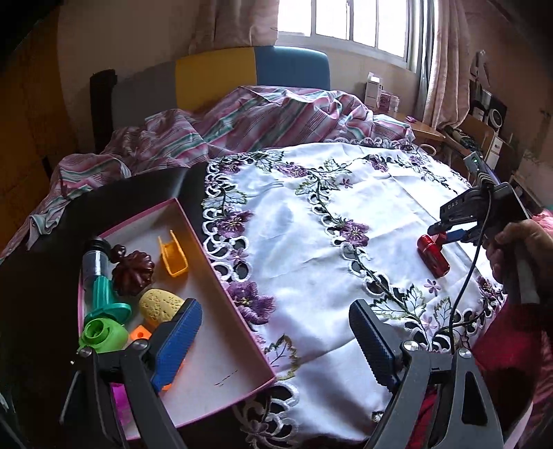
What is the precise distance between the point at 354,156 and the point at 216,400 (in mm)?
591

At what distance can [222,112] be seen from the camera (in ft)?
2.19

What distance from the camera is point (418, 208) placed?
366 mm

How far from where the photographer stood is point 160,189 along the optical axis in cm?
41.5

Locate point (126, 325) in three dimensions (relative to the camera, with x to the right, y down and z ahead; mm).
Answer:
(-178, 102, 195)

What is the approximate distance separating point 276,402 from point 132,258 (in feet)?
0.74

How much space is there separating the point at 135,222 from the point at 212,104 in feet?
2.58

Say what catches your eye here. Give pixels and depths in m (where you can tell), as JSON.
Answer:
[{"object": "bright curtained window", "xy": [356, 24]}, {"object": "brown ridged mould", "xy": [133, 272], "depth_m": 0.206}, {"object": "yellow-and-blue headboard", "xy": [249, 72], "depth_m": 0.751}, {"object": "rumpled striped quilt", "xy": [207, 127], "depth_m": 0.664}, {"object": "pink-edged box", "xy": [214, 322], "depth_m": 0.207}, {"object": "orange scoop", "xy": [172, 259], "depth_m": 0.245}]

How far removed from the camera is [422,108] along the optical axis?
112.9 cm

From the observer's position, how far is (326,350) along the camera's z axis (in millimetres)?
182

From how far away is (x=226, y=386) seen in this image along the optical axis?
161 millimetres

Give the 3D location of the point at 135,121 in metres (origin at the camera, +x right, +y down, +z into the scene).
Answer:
(-0.690, -0.594, 0.759)

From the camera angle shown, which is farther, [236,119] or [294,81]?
[294,81]

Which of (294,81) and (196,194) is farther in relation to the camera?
(294,81)

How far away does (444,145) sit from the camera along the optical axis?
3.881 feet

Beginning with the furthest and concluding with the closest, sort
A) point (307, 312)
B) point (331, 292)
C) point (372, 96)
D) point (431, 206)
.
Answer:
point (372, 96)
point (431, 206)
point (331, 292)
point (307, 312)

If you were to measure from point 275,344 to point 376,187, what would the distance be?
14.99 inches

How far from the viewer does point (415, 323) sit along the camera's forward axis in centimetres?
19.3
